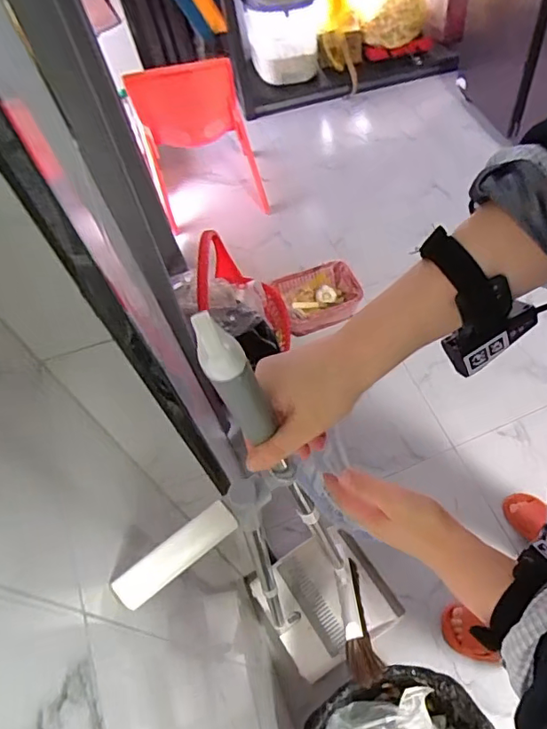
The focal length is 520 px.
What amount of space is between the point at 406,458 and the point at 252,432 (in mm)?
862

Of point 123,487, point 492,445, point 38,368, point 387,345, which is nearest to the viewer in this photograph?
point 387,345

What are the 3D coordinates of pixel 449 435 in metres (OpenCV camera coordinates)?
(0.429, 0.174, 1.154)

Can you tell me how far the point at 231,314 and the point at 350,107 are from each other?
3.926ft

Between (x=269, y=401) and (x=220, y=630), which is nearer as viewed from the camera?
(x=269, y=401)

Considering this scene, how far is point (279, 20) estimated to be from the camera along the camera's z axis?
180.8 cm

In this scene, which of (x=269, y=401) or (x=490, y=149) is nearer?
(x=269, y=401)

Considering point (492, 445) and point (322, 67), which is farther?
point (322, 67)

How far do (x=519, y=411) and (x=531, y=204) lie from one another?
1009 millimetres

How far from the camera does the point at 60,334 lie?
1.487 ft

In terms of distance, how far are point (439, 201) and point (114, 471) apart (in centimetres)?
137.0

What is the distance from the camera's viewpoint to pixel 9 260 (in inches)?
15.44

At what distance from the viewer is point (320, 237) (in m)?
1.632

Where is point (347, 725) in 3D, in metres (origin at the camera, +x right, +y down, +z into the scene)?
(0.113, 0.533, 0.703)

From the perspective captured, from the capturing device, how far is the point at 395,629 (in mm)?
942

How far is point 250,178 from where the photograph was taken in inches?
69.20

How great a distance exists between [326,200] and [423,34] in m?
0.743

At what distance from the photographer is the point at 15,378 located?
473mm

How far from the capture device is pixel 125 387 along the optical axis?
0.517m

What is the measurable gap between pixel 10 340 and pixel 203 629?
671 mm

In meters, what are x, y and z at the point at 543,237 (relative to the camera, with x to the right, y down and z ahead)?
(0.160, -0.073, 0.283)

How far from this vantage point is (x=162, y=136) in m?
1.548

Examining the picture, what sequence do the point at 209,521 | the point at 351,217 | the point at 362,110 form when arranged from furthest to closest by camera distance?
the point at 362,110, the point at 351,217, the point at 209,521
